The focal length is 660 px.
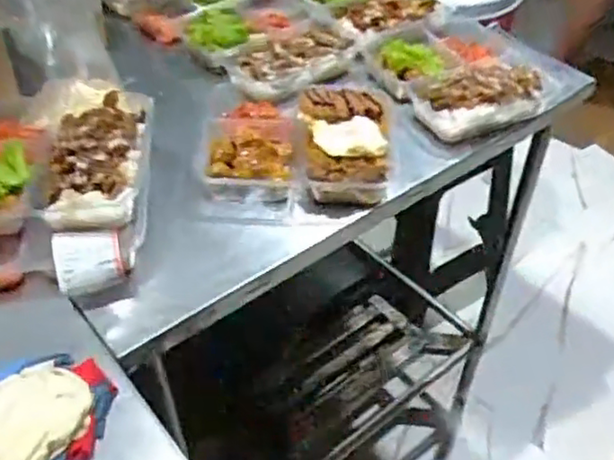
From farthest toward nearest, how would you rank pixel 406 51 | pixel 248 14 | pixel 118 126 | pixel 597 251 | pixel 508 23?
pixel 597 251
pixel 508 23
pixel 248 14
pixel 406 51
pixel 118 126

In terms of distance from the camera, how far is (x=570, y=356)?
1646mm

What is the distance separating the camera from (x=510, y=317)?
163.7 centimetres

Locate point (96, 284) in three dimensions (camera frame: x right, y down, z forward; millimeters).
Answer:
(-184, 48, 575)

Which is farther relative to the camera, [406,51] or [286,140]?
[406,51]

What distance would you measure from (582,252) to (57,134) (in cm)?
150.2

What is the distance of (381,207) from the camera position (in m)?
0.705

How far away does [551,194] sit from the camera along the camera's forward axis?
1.776 meters

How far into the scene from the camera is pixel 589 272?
1755 mm

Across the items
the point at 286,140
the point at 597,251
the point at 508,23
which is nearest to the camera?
the point at 286,140

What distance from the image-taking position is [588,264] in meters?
1.767

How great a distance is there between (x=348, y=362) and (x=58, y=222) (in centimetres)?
79.8

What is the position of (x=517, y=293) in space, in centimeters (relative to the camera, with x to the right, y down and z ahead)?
(52.9, 15.9, 166.5)

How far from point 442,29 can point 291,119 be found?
342 millimetres

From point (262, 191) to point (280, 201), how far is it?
25 millimetres

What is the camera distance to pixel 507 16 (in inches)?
44.56

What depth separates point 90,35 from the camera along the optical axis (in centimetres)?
82.3

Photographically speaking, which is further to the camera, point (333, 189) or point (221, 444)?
point (221, 444)

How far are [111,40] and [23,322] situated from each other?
1.480ft

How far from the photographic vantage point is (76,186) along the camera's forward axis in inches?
23.16

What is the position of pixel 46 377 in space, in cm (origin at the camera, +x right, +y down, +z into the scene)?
(-20.7, 11.7, 51.9)

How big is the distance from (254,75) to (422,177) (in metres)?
0.246

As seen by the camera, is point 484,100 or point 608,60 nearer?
point 484,100
